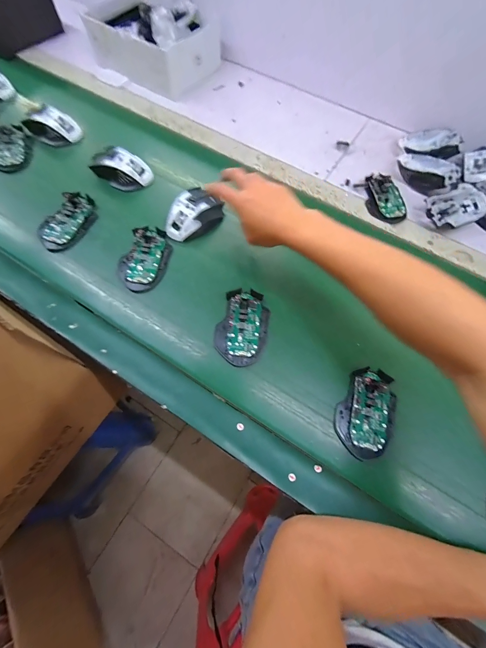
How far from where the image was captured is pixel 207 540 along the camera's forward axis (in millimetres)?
931

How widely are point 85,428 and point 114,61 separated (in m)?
0.817

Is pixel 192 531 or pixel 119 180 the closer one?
pixel 119 180

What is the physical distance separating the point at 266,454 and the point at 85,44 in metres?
1.038

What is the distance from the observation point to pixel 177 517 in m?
0.937

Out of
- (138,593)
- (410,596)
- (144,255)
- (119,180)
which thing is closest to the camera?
(410,596)

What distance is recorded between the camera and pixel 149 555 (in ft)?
2.871

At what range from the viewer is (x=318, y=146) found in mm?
582

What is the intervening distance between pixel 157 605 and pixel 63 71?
1475mm

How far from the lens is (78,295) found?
0.424m

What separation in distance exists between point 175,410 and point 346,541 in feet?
0.774

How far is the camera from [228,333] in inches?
15.77

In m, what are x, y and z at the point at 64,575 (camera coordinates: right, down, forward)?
(-0.461, 0.649, 0.706)

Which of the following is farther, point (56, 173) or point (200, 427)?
point (56, 173)

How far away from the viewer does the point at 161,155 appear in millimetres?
546

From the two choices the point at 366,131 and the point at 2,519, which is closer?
the point at 2,519

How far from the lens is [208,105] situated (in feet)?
2.014

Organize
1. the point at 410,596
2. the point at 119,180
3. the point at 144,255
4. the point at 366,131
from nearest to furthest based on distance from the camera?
the point at 410,596, the point at 144,255, the point at 119,180, the point at 366,131

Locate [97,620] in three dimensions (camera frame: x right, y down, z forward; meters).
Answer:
(-0.419, 0.852, 0.787)

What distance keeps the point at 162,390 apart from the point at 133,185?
1.259 ft

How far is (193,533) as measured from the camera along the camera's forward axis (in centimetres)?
93.1

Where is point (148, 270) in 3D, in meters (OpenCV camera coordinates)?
(-0.150, -0.086, 0.435)

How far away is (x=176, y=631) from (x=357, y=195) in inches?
50.10
